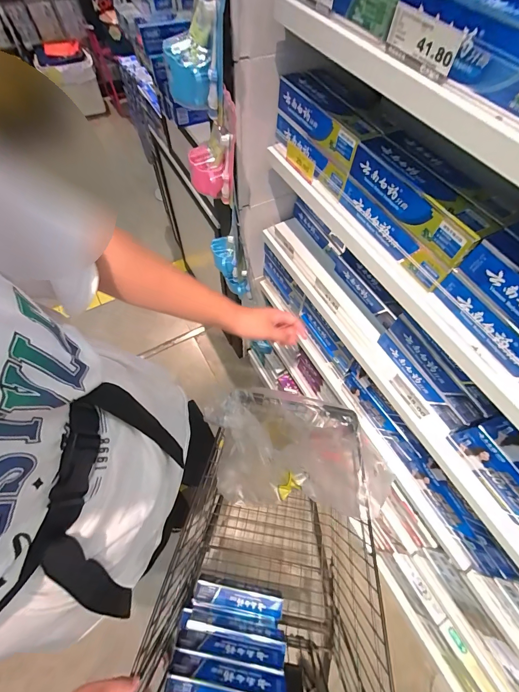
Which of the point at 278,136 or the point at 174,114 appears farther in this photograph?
the point at 174,114

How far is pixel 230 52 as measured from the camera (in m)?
0.468

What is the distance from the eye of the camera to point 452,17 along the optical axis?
27.8 centimetres

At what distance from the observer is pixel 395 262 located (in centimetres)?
48.2

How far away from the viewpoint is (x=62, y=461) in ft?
0.941

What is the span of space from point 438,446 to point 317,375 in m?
0.445

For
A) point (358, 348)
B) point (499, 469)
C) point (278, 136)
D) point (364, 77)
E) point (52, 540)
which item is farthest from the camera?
point (358, 348)

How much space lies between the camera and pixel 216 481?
0.792m

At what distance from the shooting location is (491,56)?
0.261 m

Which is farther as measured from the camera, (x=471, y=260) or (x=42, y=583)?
(x=471, y=260)

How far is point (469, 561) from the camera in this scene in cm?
68.7

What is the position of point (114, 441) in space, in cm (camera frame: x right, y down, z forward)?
(-15.4, 9.9, 33.5)

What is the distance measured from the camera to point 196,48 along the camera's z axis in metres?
0.462

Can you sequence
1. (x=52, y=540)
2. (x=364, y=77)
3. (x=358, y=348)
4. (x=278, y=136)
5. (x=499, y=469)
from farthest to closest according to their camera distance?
1. (x=358, y=348)
2. (x=278, y=136)
3. (x=499, y=469)
4. (x=364, y=77)
5. (x=52, y=540)

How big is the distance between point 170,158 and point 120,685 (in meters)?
1.270

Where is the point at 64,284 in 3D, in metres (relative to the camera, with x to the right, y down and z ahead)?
(-0.228, -0.073, 0.358)

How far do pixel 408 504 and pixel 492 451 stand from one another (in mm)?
386

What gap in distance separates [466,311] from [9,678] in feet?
5.486

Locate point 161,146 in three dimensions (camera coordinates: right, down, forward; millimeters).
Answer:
(-348, -719, 1063)

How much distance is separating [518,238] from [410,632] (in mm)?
1310

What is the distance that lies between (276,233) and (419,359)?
0.458 metres

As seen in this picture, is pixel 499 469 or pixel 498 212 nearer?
pixel 498 212

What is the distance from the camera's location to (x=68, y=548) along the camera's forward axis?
0.296 m
